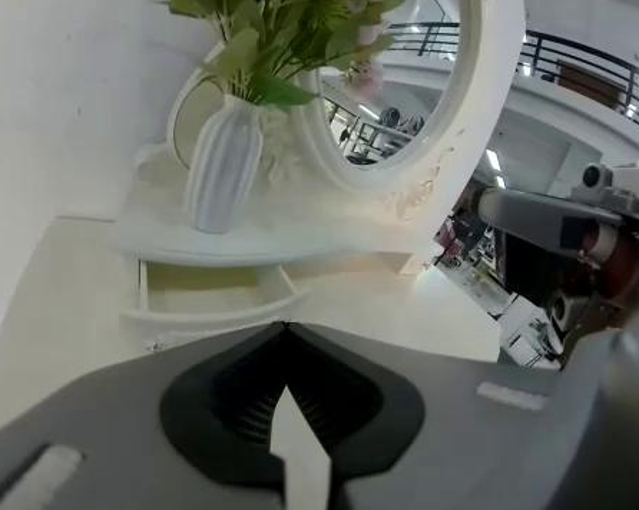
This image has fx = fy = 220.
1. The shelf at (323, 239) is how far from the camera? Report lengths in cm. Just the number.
30.2
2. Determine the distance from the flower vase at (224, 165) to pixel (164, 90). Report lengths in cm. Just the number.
15.1
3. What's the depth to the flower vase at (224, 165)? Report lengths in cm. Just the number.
15.4
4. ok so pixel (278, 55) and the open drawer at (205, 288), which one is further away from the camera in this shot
open drawer at (205, 288)
